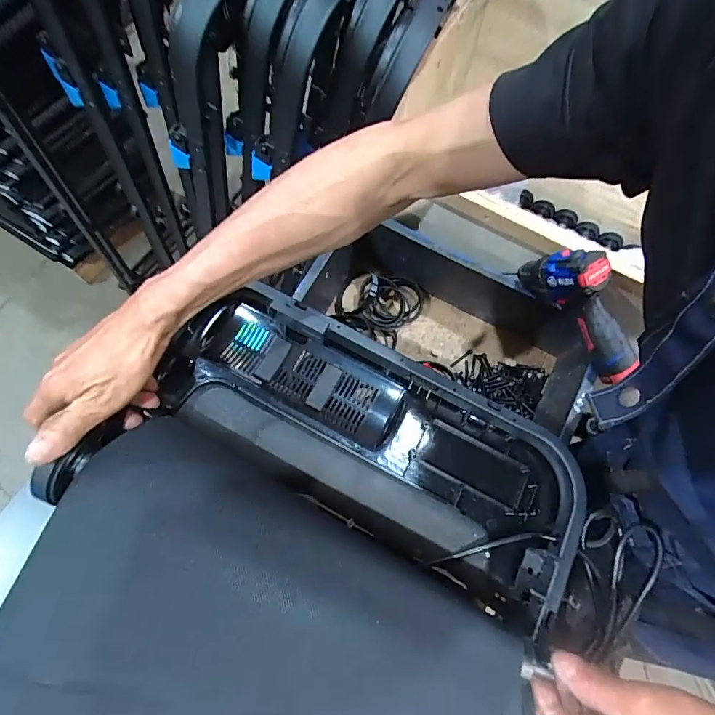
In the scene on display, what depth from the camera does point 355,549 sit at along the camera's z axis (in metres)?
0.40

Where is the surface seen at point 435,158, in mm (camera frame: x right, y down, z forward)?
(56, -143, 308)

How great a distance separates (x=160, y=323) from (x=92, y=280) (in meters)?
1.39

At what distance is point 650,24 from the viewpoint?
21.0 cm

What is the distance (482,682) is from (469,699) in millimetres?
16

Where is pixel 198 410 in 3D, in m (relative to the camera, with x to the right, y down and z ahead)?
(-0.180, 0.060, 0.486)

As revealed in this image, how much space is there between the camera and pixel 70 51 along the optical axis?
2.030 feet

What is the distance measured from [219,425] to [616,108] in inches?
17.45

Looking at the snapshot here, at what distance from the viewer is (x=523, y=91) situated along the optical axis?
0.890 feet

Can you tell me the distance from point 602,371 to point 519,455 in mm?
254

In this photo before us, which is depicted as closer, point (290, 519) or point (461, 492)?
point (290, 519)

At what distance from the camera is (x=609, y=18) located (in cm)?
23.1

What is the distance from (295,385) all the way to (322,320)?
85 mm

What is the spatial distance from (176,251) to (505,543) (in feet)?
3.58

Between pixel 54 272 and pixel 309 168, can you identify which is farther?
pixel 54 272

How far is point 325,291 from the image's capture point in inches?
33.32

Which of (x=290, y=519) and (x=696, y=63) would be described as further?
(x=290, y=519)

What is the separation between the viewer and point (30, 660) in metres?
0.35

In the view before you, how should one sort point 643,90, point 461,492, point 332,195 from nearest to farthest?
point 643,90 < point 332,195 < point 461,492

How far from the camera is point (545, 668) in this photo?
0.35m

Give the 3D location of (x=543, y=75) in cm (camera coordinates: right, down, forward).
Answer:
(11.6, -17.5, 26.5)

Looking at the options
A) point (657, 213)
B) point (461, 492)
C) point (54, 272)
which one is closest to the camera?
point (657, 213)

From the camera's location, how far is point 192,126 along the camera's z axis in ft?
1.97
